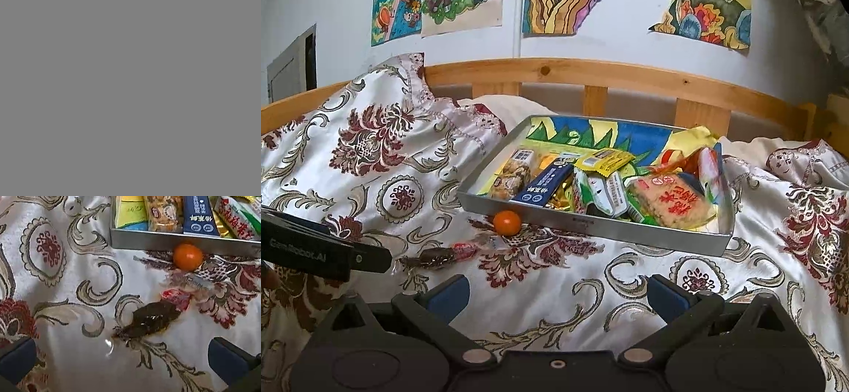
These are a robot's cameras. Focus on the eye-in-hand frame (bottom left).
Side to side, the width of the orange ball located at x=188, y=257 is about three centimetres.
Between the orange ball located at x=188, y=257 and the shallow metal tray located at x=229, y=248, the distance is six centimetres.
The distance from the camera to the blue bar located at x=198, y=208 is thirty-three centimetres.
